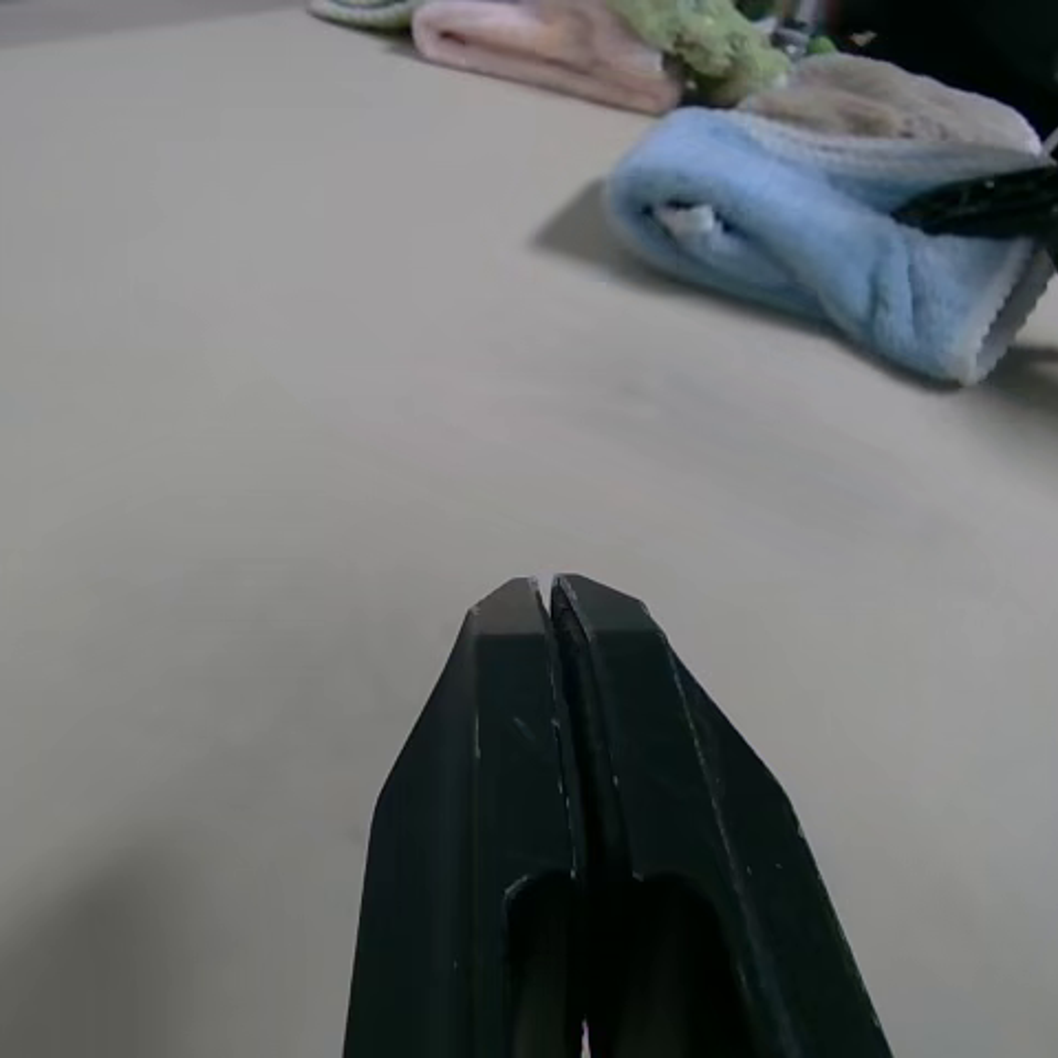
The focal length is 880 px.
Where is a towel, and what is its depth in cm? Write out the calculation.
Position in the image: (761, 210)
Opposite edges: (609, 214), (1050, 276)
Span in the image = √((1050 - 609)² + (276 - 214)²) = 445 px
True span ≈ 16.2 cm
Distance = focal length · true span / span in the image = 880 · 16.2 / 445 = 32.0 cm
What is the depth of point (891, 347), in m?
0.313
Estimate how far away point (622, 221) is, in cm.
34.3
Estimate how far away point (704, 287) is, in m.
0.343
